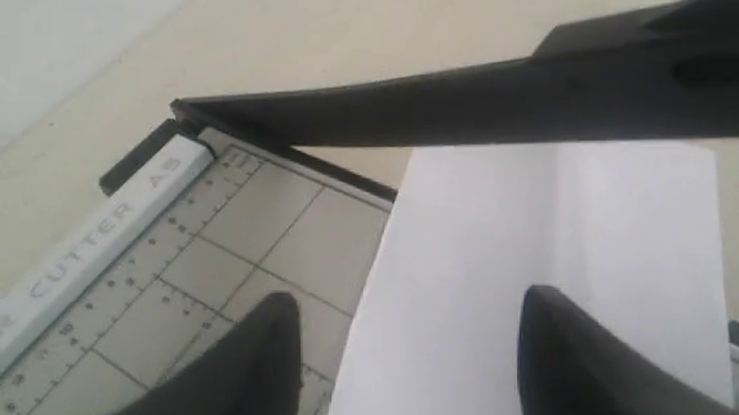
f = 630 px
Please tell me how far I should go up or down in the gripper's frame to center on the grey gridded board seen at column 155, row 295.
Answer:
0.039 m down
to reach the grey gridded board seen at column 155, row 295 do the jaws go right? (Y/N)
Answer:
N
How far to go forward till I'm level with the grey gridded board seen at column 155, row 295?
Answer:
~0.092 m
